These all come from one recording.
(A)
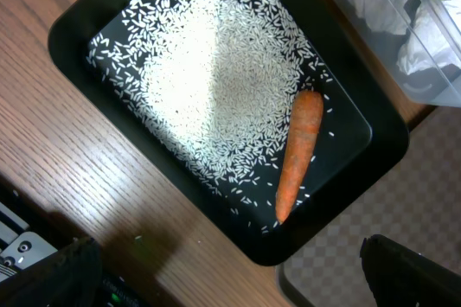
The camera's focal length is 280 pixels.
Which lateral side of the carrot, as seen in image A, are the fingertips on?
Left.
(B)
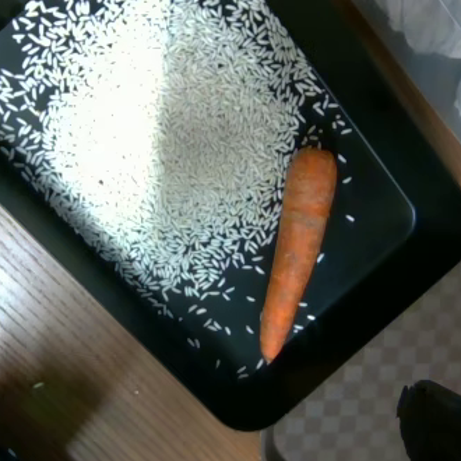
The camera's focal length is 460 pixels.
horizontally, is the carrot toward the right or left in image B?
Right.
